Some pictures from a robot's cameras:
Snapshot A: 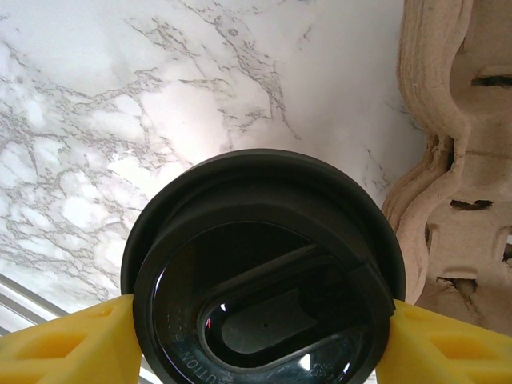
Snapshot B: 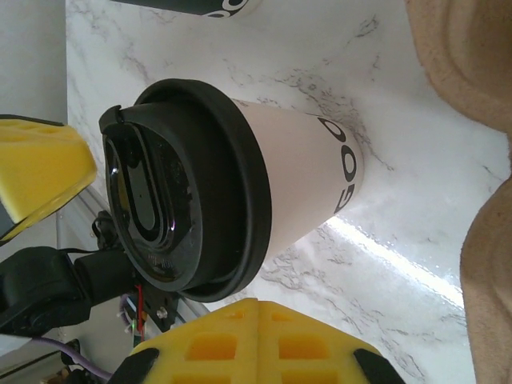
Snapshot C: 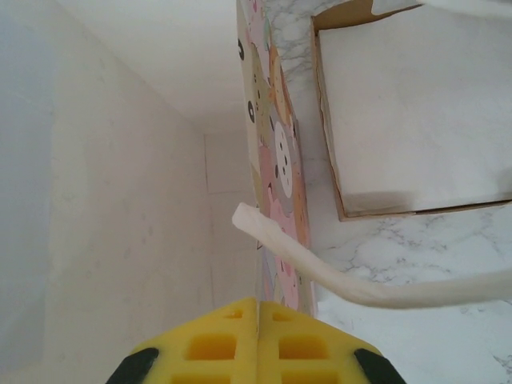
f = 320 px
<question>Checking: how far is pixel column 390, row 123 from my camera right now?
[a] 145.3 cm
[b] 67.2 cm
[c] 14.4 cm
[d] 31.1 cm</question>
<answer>[d] 31.1 cm</answer>
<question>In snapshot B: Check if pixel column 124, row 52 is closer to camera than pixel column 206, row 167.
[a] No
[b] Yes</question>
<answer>[a] No</answer>
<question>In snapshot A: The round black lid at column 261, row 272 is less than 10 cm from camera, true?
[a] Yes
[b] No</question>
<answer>[a] Yes</answer>
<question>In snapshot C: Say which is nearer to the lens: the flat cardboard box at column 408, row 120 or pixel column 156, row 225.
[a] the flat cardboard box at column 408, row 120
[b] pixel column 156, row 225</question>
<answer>[b] pixel column 156, row 225</answer>
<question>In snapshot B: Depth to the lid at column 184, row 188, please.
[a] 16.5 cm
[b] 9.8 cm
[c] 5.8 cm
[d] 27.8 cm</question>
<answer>[b] 9.8 cm</answer>
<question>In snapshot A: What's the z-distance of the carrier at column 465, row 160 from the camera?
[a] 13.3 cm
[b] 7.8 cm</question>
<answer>[a] 13.3 cm</answer>
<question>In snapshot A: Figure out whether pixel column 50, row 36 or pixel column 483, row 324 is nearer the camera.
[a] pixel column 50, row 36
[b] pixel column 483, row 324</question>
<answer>[b] pixel column 483, row 324</answer>
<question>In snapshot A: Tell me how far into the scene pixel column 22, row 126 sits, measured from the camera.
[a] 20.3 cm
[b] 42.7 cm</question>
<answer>[a] 20.3 cm</answer>
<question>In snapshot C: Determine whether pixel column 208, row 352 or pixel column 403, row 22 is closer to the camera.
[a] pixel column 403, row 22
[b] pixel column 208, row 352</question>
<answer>[b] pixel column 208, row 352</answer>
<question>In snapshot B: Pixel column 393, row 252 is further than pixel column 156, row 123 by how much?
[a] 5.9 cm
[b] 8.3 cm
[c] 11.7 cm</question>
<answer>[b] 8.3 cm</answer>
